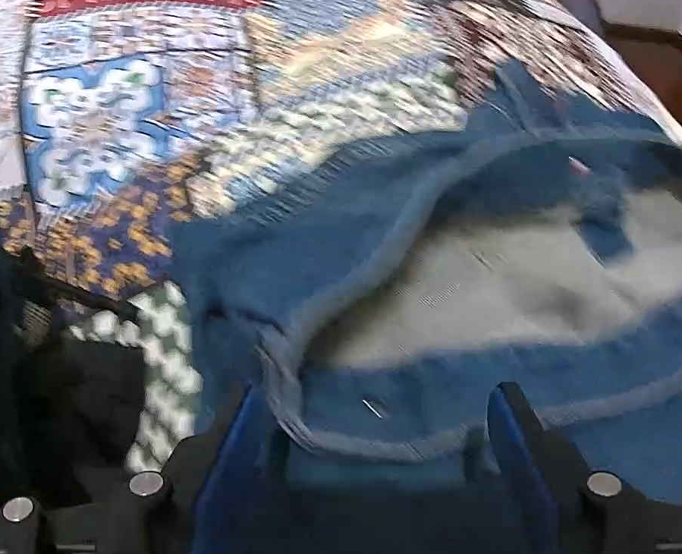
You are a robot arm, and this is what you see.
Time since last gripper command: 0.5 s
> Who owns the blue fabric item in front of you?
I can't tell who owns it from a photo.
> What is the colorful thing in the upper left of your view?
A patchwork-patterned cloth
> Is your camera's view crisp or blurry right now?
It's blurry, with smearing that looks like motion blur.
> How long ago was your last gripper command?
0.5 seconds ago
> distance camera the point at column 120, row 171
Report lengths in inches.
13.7
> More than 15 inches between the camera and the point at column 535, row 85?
No
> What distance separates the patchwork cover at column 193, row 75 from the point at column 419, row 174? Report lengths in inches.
9.8
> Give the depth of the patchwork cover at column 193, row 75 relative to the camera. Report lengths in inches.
14.6
